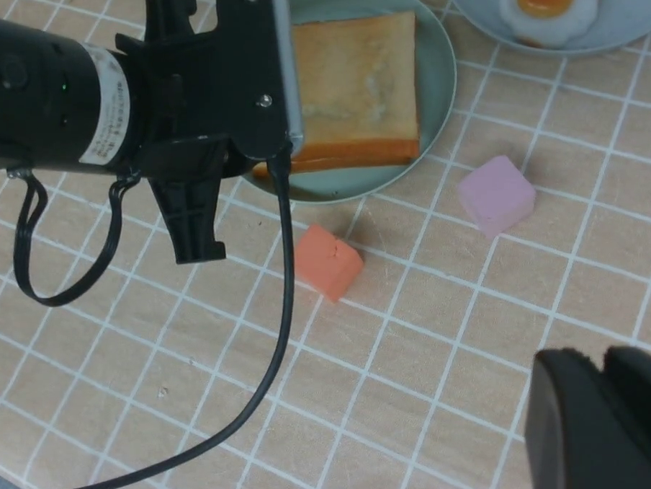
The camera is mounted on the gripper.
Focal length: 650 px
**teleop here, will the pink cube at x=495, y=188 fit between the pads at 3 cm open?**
No.

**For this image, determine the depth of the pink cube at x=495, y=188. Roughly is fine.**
42 cm.

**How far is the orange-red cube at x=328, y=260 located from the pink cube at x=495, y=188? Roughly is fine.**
12 cm.

